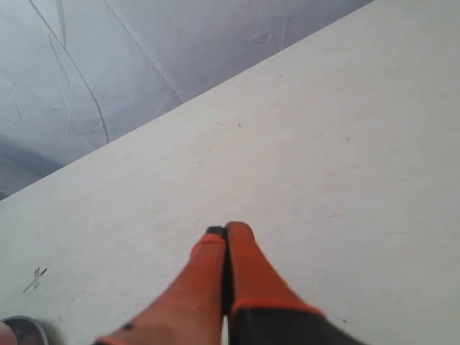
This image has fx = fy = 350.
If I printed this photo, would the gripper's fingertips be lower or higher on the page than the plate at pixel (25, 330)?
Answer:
higher
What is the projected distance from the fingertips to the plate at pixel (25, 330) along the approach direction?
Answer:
22.8cm
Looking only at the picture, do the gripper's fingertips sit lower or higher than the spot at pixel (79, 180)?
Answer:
lower
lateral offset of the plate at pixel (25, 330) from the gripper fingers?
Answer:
left by 24.0cm
